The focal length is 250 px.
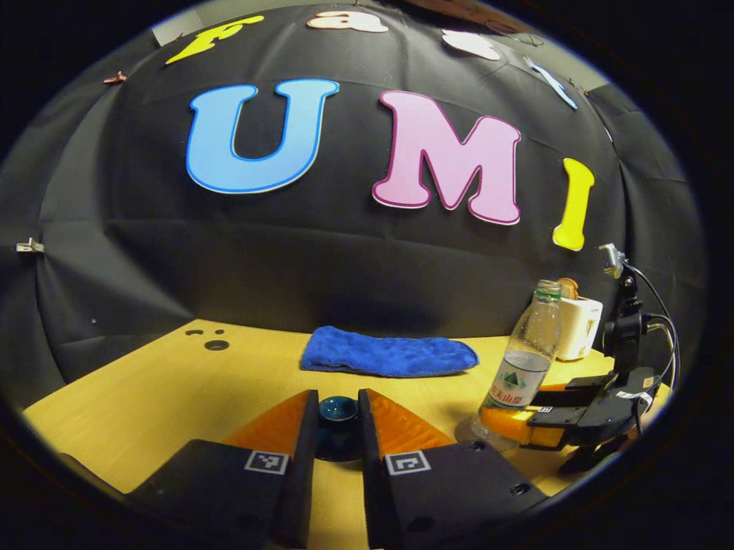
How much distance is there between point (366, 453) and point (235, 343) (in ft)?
1.505

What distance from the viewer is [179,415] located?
17.8 cm

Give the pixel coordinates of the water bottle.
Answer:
[525,359]

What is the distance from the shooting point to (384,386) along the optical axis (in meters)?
0.347

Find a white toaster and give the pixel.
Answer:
(579, 327)

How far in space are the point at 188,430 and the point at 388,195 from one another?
50.8 centimetres

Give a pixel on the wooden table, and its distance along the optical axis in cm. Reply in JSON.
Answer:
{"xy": [164, 389], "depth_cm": 21.3}

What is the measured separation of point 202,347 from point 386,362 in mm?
360

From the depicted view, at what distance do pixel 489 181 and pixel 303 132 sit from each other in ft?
1.262

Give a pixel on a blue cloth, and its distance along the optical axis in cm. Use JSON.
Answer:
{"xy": [388, 353], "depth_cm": 44.9}

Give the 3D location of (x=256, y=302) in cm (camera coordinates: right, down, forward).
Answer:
(-24.4, 7.1, 49.3)

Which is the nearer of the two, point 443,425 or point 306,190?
point 443,425

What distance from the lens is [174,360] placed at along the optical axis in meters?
0.298

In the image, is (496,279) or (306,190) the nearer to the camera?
(306,190)

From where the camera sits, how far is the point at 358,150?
394 mm

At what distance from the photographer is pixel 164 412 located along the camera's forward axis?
169 millimetres

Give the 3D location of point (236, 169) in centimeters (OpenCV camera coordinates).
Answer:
(-23.1, -22.3, 35.8)

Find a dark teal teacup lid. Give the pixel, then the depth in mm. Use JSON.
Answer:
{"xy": [338, 411], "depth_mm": 115}

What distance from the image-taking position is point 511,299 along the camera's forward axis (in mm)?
528

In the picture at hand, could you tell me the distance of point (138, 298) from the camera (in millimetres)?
418

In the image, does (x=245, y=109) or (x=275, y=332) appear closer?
(x=245, y=109)

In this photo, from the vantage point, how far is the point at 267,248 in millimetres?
438
